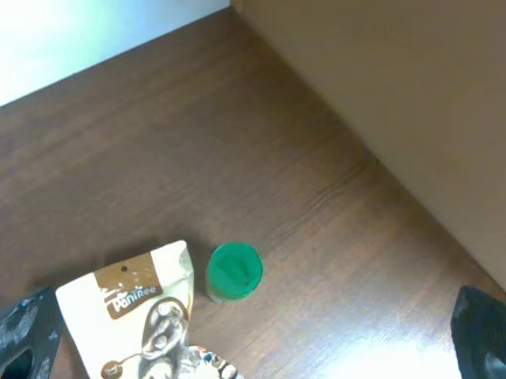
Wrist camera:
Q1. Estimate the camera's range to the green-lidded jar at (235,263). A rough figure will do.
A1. 45 cm

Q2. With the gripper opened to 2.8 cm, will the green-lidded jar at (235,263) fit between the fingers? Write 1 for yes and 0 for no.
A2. 0

